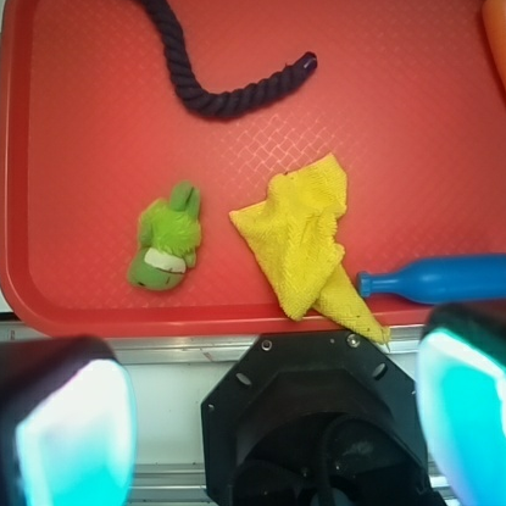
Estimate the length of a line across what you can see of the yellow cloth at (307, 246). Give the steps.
Actual size ≈ 10.8 cm
Edge pixels: (279, 175), (338, 324)
Size in the image = √((338 - 279)² + (324 - 175)²) = 160 px
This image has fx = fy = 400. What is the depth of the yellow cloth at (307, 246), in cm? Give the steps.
Depth = focal length · actual size / size in the image = 400 · 10.8 / 160 = 27.0 cm
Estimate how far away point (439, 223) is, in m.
0.297
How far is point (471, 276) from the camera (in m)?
0.272
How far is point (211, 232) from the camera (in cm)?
29.3
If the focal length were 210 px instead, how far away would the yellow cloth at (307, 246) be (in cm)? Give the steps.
Depth = focal length · actual size / size in the image = 210 · 10.8 / 160 = 14.2 cm
